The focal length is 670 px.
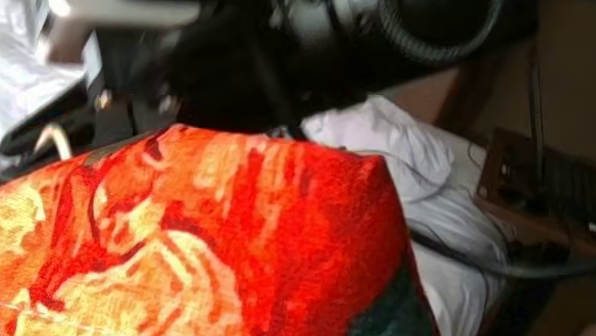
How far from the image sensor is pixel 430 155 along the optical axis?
1.535 meters

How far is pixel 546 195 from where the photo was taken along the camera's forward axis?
1138mm

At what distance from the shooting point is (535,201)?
112.0 cm

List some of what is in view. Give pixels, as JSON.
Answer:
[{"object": "shirt", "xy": [177, 254]}]

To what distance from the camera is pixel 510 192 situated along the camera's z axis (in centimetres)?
113.5

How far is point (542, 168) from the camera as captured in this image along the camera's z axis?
123.3cm

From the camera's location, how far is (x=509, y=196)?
3.696 ft

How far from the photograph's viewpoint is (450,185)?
1.516 metres

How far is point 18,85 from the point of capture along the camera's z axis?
1.404m
